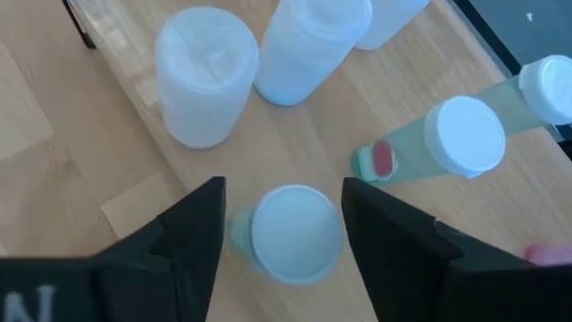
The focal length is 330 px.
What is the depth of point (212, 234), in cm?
8.7
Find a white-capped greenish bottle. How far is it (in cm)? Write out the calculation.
Position in the image: (286, 235)
Edges: (259, 200), (330, 271)
Span in the image = sqrt((330 - 259)^2 + (271 - 200)^2) = 100 px
Real span: about 2.7 cm
Distance = focal length * real span / span in the image = 330 * 2.7 / 100 = 8.9 cm
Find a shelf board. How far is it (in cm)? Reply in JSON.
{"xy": [323, 139], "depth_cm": 16.4}
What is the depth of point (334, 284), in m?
0.148
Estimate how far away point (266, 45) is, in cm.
13.4
